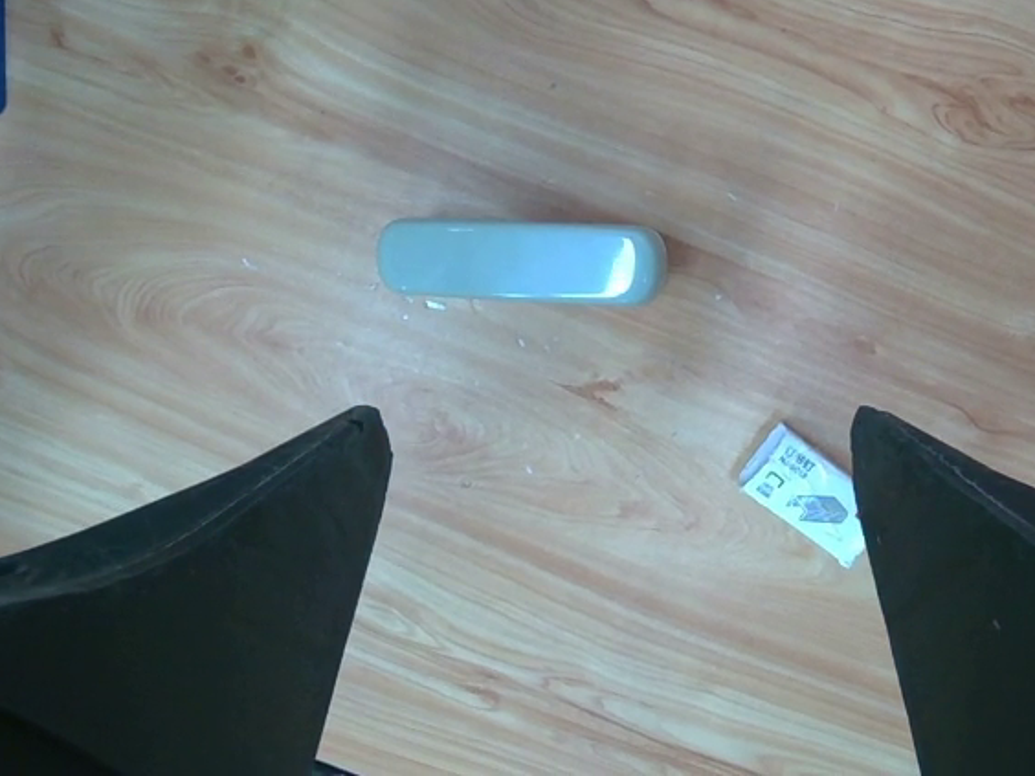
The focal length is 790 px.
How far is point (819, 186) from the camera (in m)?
0.316
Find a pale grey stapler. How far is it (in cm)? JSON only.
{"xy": [522, 261], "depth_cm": 27.5}
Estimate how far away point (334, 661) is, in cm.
12.1
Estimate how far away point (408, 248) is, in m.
0.283
